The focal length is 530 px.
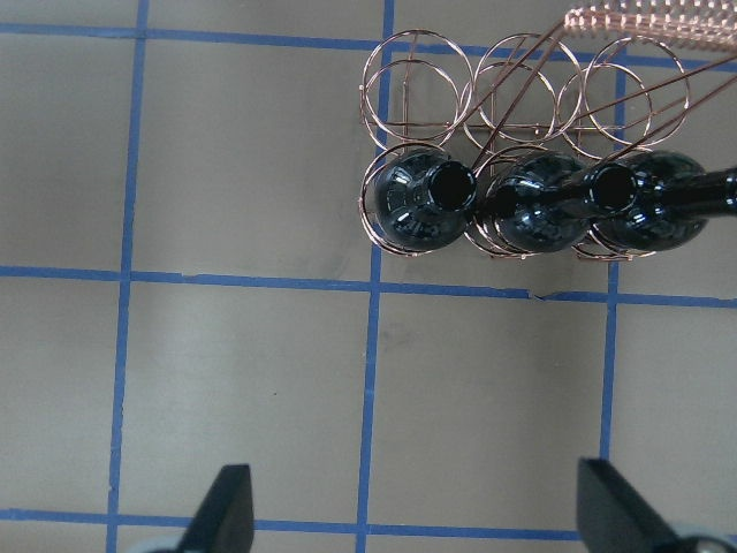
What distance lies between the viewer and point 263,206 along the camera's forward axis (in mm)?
519

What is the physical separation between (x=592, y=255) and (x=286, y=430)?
1.089 feet

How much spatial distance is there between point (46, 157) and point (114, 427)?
271 millimetres

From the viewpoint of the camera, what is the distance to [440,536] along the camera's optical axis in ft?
1.716

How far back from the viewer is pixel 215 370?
518 millimetres

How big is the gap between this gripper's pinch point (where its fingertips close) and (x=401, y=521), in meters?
0.407

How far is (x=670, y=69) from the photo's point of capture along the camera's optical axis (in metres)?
0.532

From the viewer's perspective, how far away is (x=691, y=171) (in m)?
0.345

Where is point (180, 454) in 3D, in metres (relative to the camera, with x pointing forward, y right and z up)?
(0.518, -0.190, -0.177)

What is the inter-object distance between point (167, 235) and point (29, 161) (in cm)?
15.2

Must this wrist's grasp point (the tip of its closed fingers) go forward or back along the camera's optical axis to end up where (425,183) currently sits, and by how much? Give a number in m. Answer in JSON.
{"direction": "forward", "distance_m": 0.118}

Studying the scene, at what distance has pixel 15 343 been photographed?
51.4 cm

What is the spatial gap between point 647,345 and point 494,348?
0.153m

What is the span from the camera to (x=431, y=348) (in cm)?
52.3

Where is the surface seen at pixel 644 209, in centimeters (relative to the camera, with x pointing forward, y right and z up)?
(35.8, 18.1, 4.3)

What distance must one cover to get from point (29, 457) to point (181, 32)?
1.443 feet

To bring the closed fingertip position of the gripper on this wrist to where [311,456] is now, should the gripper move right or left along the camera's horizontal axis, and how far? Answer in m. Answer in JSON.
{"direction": "left", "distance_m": 0.073}

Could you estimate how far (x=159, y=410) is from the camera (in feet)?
1.697

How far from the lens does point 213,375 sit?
0.518 m

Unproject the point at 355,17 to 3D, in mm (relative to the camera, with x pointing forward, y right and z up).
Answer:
(522, -20, 251)

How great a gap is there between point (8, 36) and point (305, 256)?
36.0 cm

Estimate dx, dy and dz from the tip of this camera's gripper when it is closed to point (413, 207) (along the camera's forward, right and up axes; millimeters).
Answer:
(178, 14, 101)
